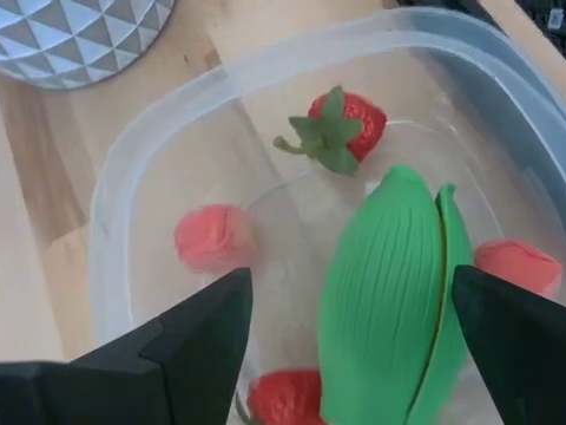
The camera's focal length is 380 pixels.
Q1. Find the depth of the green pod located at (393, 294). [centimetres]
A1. About 10.9 centimetres.

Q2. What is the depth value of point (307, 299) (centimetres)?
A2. About 16.5 centimetres.

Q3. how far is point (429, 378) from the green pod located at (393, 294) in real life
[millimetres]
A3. About 26 millimetres.

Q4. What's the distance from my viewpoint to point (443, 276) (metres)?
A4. About 0.109 metres.

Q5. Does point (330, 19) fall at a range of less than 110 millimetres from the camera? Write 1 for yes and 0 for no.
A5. 0

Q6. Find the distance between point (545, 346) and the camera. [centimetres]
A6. About 6.5 centimetres.

